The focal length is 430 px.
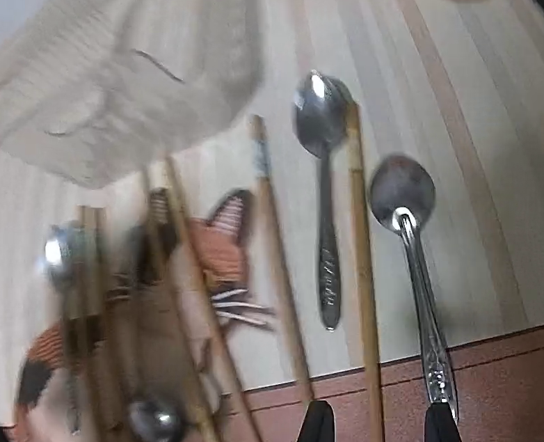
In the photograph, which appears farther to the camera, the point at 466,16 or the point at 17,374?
the point at 17,374

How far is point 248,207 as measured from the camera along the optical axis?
27.6cm

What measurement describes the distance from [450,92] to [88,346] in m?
0.31

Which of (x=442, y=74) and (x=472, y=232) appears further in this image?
(x=442, y=74)

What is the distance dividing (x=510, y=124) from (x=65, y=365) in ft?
1.17

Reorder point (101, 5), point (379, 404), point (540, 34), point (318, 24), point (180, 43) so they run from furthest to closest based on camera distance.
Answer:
point (101, 5), point (180, 43), point (318, 24), point (540, 34), point (379, 404)

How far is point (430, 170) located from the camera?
23.7cm

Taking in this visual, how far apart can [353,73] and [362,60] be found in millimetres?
13

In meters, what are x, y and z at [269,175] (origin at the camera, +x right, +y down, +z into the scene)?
(-0.002, -0.030, 0.279)

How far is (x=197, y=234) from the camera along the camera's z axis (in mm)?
284

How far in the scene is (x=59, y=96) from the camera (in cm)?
22.8

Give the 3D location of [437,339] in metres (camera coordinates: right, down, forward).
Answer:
(0.084, 0.060, 0.202)

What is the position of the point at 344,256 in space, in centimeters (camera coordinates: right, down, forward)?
(4.0, 2.0, 23.9)

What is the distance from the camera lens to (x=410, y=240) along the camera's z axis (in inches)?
8.96

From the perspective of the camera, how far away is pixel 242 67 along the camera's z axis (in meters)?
0.33

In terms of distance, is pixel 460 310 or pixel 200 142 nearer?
pixel 460 310

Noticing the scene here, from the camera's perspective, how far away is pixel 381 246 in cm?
23.3

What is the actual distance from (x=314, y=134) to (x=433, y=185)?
0.09 meters

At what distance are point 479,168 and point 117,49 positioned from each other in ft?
1.24

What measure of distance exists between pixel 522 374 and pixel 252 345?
15.0 centimetres

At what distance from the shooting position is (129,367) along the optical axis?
273mm

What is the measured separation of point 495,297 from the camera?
0.650ft

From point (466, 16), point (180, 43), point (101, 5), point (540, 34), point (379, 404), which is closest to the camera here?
point (379, 404)
